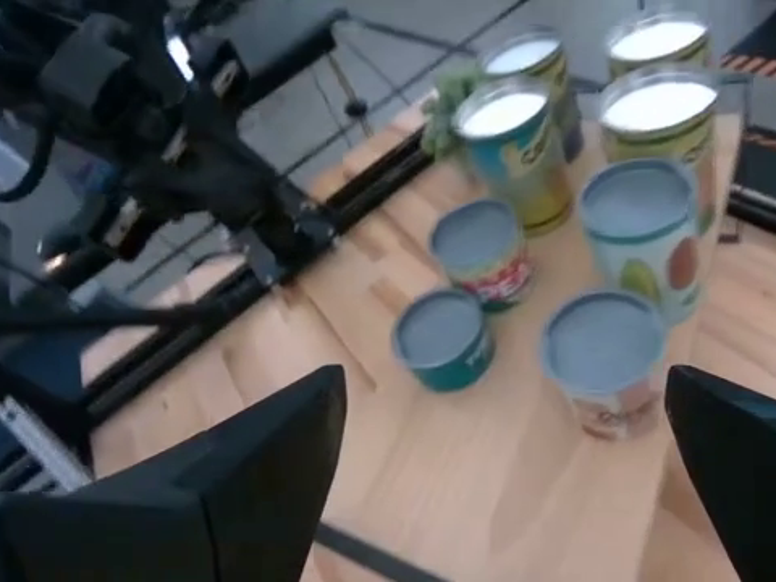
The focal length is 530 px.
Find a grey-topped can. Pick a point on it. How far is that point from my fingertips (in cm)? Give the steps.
Where the fingertips would meet: pixel (515, 383), depth ≈ 10.9 cm
Grey-topped can: pixel (639, 194), depth ≈ 29.4 cm
Forward = object depth - fingertip depth = 29.4 - 10.9 = 18.5 cm
Right of the fingertips ≈ 8.8 cm
Down from the fingertips ≈ -7.4 cm
Total distance = √(forward² + right² + down²) = √(18.5² + 8.8² + (-7.4)²) = 21.8 cm
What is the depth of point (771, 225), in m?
0.51
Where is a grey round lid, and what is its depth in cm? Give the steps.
Pixel: (438, 325)
Opposite edges: (404, 361), (469, 296)
Apparent span = √((469 - 404)² + (361 - 296)²) = 92 px
Physical span ≈ 6.2 cm
Distance from the camera = focal length · physical span / apparent span = 530 · 6.2 / 92 = 35.7 cm
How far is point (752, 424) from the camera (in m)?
0.08
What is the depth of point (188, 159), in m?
0.41
